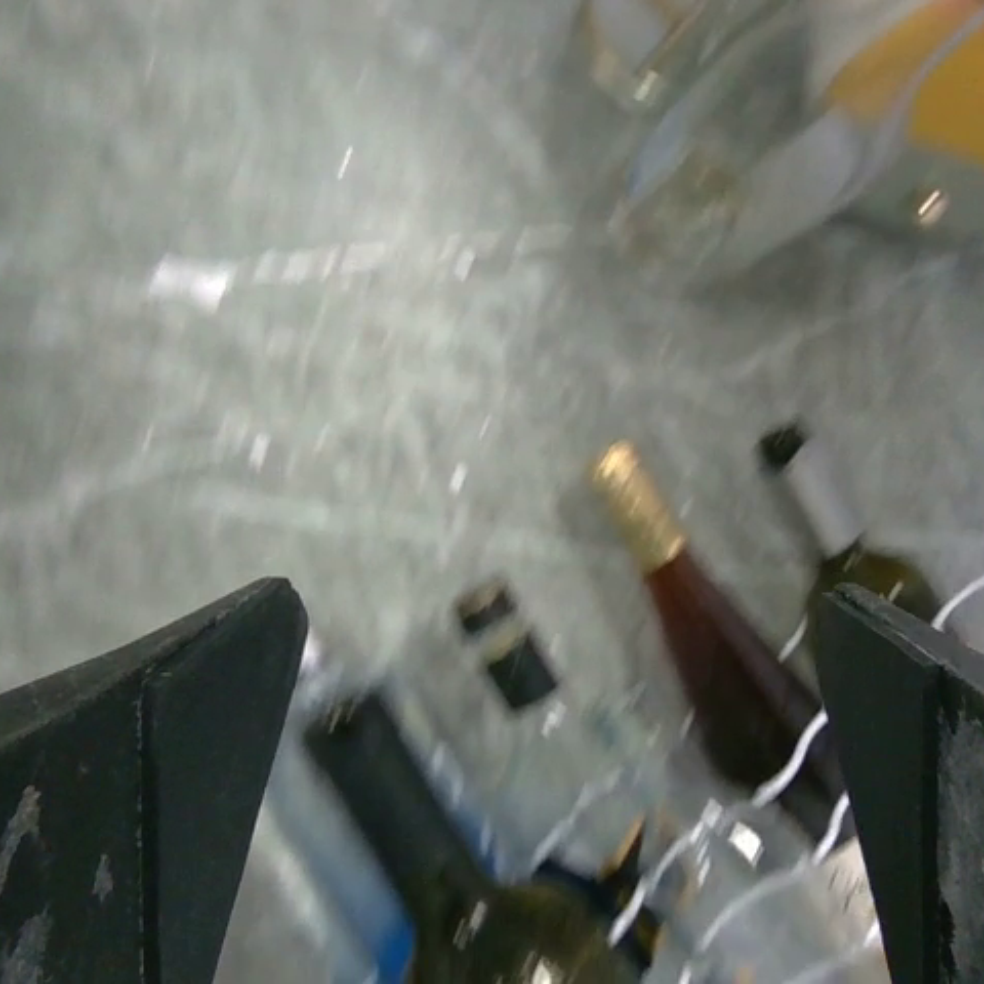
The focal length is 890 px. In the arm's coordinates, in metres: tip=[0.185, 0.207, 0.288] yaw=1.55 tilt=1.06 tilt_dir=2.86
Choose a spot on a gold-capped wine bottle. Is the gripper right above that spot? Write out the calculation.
Gold-capped wine bottle: at (687, 597)
Where the gripper would land: (319, 602)
Offset right in the image ≈ 0.168 m
Offset up in the image ≈ 0.002 m
Image right, in the arm's axes = (cos(yaw), sin(yaw)) = (cos(1.55), sin(1.55)) = (0.021, 1.000)
Image up, in the arm's axes = (-sin(yaw), cos(yaw)) = (-1.000, 0.021)
Move = offset right * image right + offset up * image up = 0.168 * (0.021, 1.000) + 0.002 * (-1.000, 0.021) = (0.002, 0.168) m
Target = tip + move = (0.185, 0.207) + (0.002, 0.168) = (0.187, 0.375) m
Distance to move = sqrt(0.002^2 + 0.168^2) = 0.168 m
Lined up (within 0.02 m)? 0.168 >= 0.02, so no
